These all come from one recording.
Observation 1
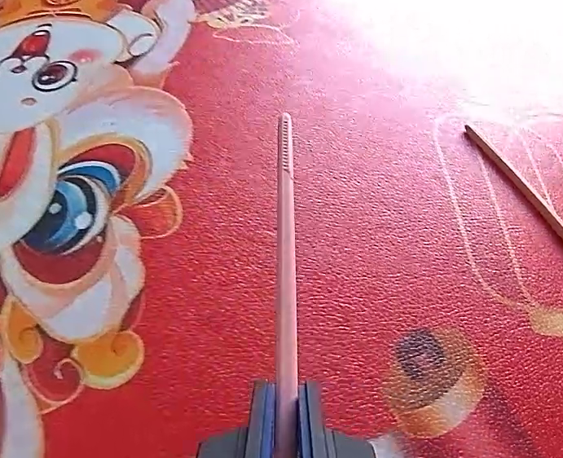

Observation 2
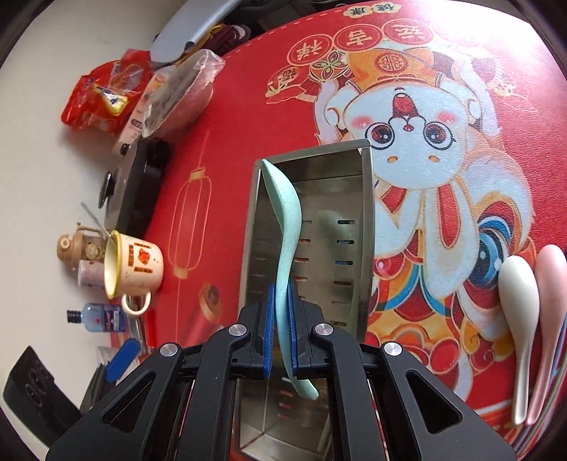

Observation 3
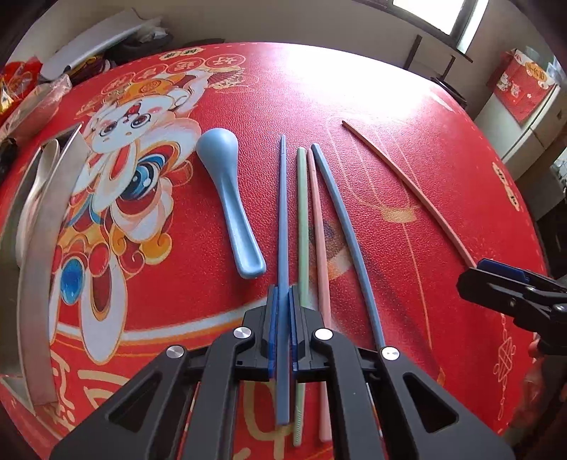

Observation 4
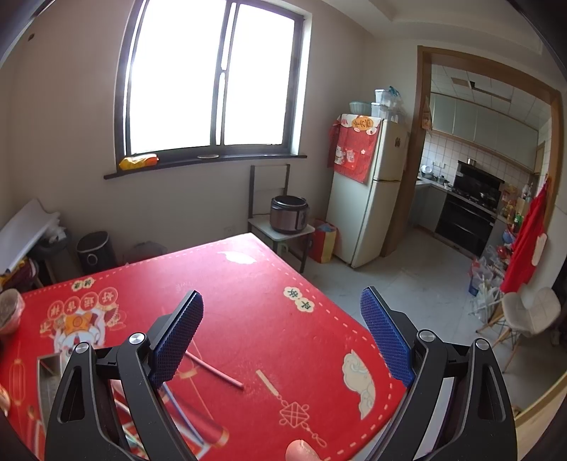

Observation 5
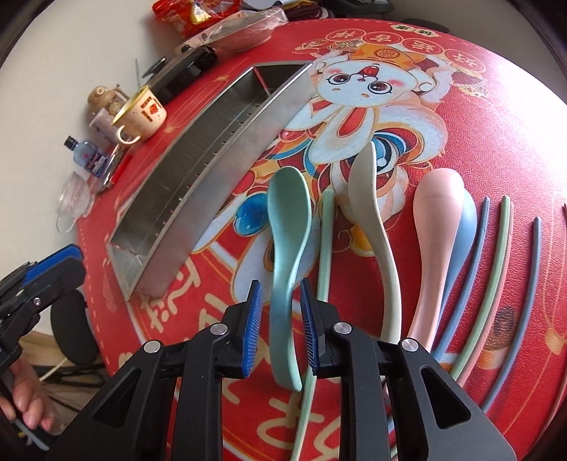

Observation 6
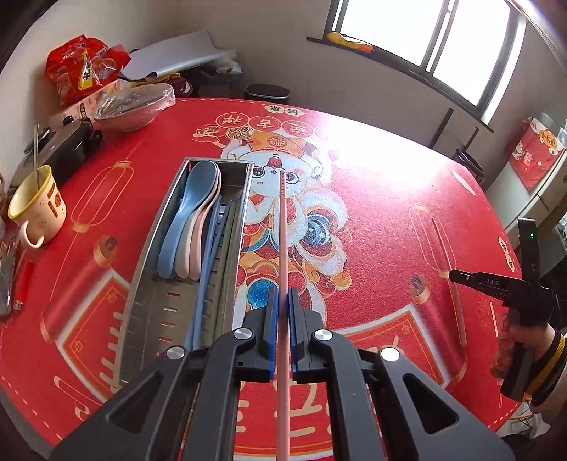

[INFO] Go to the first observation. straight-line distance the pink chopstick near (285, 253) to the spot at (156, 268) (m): 0.067
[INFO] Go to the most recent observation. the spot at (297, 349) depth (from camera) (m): 0.071
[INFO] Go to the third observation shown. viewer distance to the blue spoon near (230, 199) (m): 0.147
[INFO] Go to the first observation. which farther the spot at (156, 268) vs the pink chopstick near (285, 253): spot at (156, 268)
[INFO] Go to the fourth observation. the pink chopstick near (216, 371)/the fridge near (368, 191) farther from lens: fridge
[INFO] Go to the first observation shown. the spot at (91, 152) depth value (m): 0.226
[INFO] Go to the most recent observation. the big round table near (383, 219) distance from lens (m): 0.312
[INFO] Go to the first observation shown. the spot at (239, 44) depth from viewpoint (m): 0.292
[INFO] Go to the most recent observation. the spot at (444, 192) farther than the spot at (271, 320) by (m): 0.330
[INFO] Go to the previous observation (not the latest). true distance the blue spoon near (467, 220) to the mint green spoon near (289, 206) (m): 0.115
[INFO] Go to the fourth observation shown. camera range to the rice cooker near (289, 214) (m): 1.466
